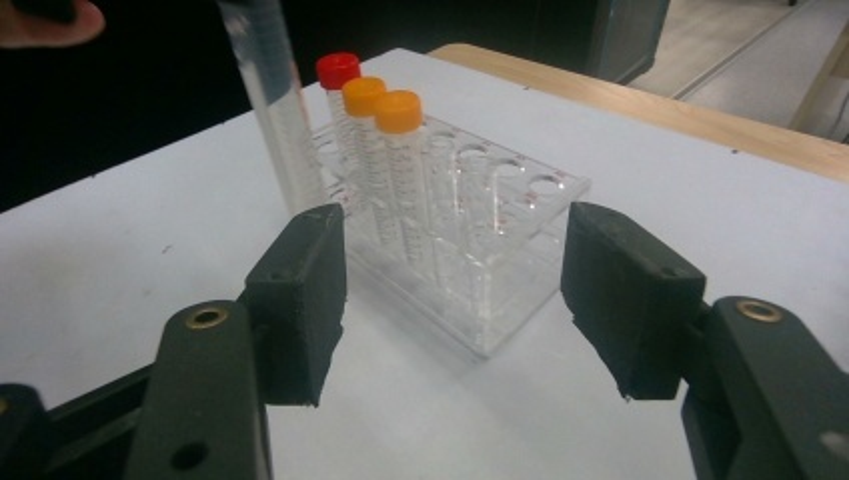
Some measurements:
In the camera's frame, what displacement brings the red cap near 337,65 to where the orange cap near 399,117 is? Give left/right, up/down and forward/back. right by 31mm / down by 32mm / back by 26mm
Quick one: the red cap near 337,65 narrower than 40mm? yes
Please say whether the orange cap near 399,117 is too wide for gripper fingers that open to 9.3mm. yes
